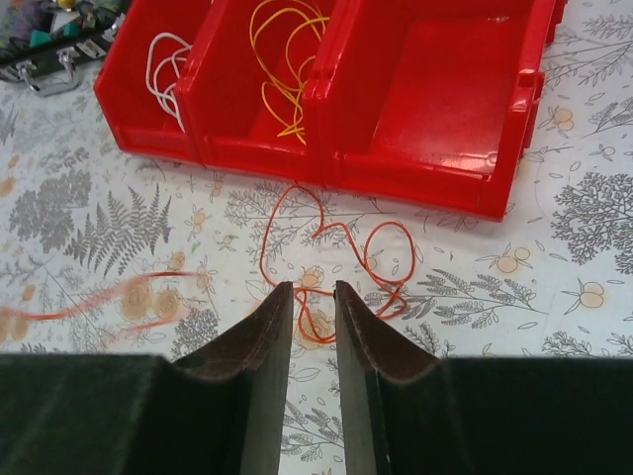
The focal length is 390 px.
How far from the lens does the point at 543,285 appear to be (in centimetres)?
23.1

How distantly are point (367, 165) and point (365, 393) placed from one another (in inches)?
7.96

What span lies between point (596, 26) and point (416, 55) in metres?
0.120

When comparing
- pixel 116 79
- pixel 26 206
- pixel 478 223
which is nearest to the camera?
pixel 478 223

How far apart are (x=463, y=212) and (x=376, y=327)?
162 mm

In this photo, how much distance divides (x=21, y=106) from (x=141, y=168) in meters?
0.328

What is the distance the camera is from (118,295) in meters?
0.378

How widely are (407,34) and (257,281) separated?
0.238 metres

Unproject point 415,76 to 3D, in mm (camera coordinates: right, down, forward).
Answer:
(78, -130, 305)

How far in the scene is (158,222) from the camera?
15.09 inches

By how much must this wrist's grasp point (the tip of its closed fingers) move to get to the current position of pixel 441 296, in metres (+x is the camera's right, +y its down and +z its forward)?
(0.083, 0.016, 0.104)

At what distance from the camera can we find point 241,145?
0.991ft

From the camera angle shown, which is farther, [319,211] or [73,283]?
[73,283]

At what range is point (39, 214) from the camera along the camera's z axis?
477 mm

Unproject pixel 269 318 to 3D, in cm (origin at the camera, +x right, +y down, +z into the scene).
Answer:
(-1.3, 2.1, 10.5)

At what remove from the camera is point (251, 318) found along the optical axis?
0.105 m

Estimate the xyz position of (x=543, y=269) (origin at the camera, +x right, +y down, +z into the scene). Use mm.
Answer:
(137, 17, 234)

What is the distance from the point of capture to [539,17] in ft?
0.646

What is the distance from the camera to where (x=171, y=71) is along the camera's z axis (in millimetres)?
407

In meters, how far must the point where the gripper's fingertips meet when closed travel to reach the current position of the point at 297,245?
0.162

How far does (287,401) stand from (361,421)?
221 millimetres

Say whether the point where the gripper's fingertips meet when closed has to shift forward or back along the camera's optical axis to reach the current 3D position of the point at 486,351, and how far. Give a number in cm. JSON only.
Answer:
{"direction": "forward", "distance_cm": 8.5}

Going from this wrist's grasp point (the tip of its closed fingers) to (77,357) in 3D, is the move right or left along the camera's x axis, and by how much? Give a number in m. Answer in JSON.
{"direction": "left", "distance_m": 0.020}

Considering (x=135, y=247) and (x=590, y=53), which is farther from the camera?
(x=135, y=247)

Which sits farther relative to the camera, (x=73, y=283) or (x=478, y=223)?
(x=73, y=283)

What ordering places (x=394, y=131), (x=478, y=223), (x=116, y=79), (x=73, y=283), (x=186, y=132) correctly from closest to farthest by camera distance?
(x=478, y=223) < (x=394, y=131) < (x=186, y=132) < (x=116, y=79) < (x=73, y=283)

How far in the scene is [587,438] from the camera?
0.029 m
